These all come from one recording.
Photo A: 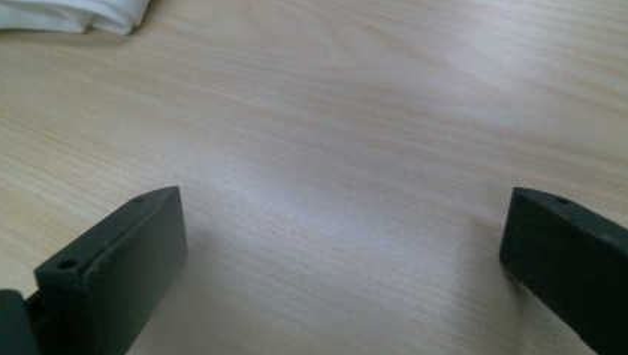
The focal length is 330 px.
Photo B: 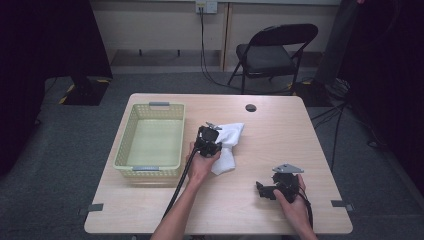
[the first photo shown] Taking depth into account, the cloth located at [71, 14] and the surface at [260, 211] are 11.7 centimeters apart.
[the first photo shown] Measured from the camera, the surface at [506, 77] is 12.8 centimeters away.
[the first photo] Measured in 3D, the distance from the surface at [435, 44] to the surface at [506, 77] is 3.1 centimeters.
